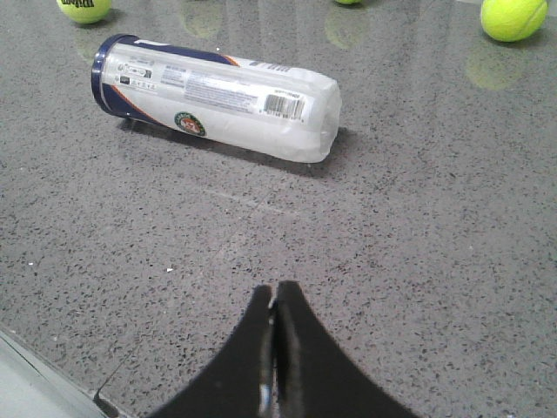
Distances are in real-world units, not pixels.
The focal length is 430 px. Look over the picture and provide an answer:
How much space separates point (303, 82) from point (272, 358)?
27.1cm

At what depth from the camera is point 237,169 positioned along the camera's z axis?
36.9 cm

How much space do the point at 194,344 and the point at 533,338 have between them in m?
0.20

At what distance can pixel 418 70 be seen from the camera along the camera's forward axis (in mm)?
468

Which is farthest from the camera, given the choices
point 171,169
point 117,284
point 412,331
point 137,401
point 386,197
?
point 171,169

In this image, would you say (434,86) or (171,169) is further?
(434,86)

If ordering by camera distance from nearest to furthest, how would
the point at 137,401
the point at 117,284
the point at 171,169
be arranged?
the point at 137,401, the point at 117,284, the point at 171,169

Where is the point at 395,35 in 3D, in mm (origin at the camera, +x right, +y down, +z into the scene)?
(147, -200, 528)

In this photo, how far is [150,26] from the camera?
0.57m

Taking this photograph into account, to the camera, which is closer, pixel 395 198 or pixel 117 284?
pixel 117 284

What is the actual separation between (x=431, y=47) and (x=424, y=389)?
1.313 ft

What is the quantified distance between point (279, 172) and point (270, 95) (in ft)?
0.22

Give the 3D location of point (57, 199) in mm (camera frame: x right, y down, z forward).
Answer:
(-179, 1, 353)

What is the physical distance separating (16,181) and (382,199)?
308 millimetres

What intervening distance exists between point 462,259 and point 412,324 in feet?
0.21

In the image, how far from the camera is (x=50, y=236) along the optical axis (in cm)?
32.5

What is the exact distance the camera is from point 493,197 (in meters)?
0.33

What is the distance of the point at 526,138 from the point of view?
38.1cm

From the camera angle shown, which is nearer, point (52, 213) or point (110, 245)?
point (110, 245)

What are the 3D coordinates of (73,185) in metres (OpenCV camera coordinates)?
(-0.170, -0.012, 0.363)

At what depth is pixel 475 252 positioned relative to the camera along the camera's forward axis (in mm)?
298

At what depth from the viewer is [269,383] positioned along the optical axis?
73mm

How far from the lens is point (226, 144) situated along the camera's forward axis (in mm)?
395
